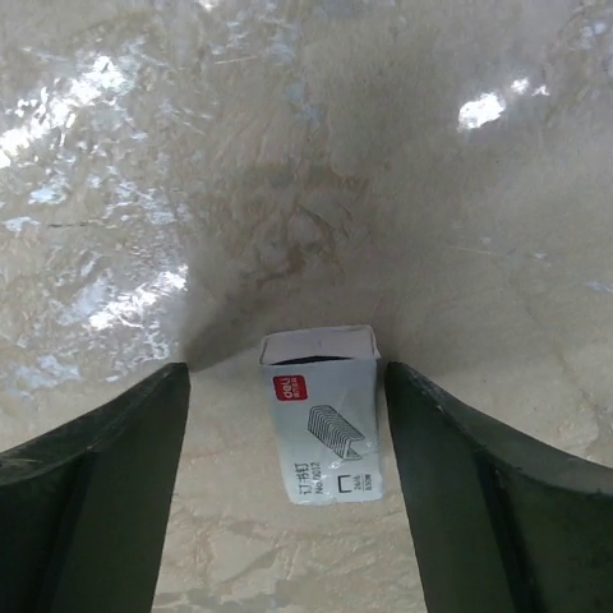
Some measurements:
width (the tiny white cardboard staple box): 2.8 cm
